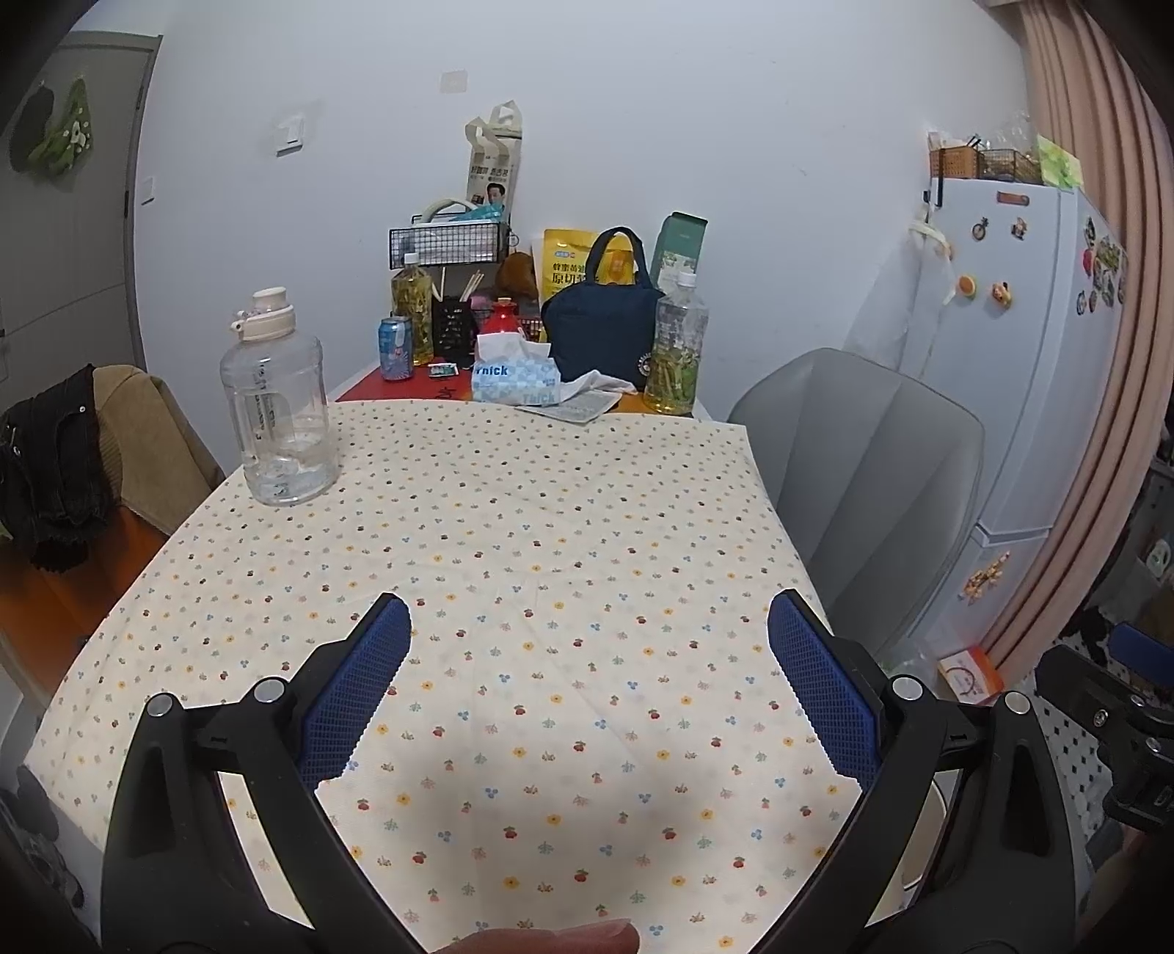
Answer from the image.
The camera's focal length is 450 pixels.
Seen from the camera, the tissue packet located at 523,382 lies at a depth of 67.9 centimetres.
